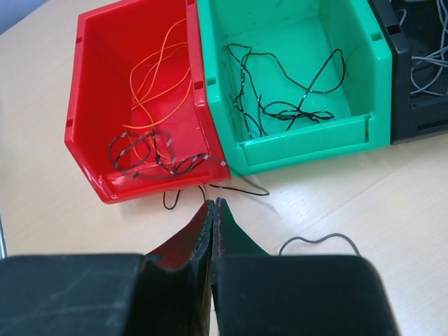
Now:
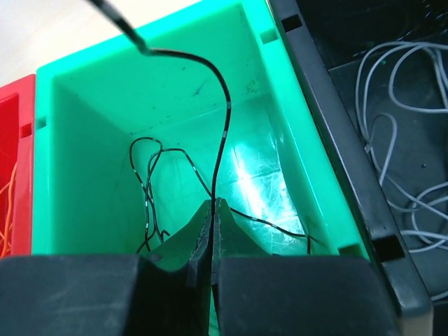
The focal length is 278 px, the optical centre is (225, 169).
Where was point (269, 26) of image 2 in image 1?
out of view
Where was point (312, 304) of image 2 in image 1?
on the gripper
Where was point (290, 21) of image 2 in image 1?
out of view
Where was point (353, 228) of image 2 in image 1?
[378, 27]
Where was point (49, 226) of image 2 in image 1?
[211, 42]
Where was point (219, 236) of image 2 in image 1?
on the gripper
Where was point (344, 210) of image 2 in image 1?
[374, 20]
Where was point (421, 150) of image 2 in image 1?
[420, 43]
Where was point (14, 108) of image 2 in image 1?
out of view
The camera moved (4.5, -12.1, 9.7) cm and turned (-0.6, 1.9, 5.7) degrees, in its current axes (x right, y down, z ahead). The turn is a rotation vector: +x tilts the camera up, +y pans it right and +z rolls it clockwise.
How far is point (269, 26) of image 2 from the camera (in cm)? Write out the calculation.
Match in image 1: out of view, so can't triangulate
Depth by eye ≈ 11.2 cm
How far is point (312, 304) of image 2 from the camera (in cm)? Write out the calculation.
Match in image 1: it moves with the camera, so can't triangulate
Depth by eye ≈ 3.0 cm
